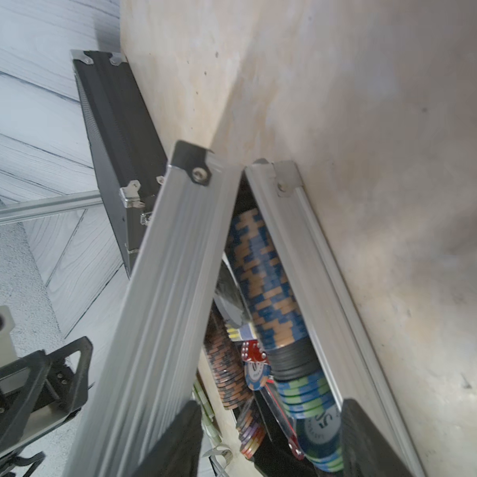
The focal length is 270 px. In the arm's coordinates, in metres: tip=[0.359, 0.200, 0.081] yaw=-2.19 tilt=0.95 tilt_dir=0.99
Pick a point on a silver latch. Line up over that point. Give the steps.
Silver latch: at (128, 192)
Spot straight below the gripper: (391, 318)
Gap right in the picture ≈ -0.275 m
Gap up in the picture ≈ -0.001 m
Picture right, in the arm's axes = (cos(yaw), sin(yaw)) = (cos(-2.19), sin(-2.19)) = (-0.580, -0.814)
Picture up, in the arm's axes = (-sin(yaw), cos(yaw)) = (0.814, -0.580)
Move = gap right · picture right + gap up · picture up = -0.275 · (-0.580, -0.814) + (-0.001) · (0.814, -0.580) = (0.159, 0.224) m
Target = tip + move = (0.359, 0.200) + (0.159, 0.224) = (0.518, 0.424) m
Distance to move = √(0.159² + 0.224²) = 0.275 m
Lined up before the move (within 0.02 m)? 0.275 ≥ 0.02, so no
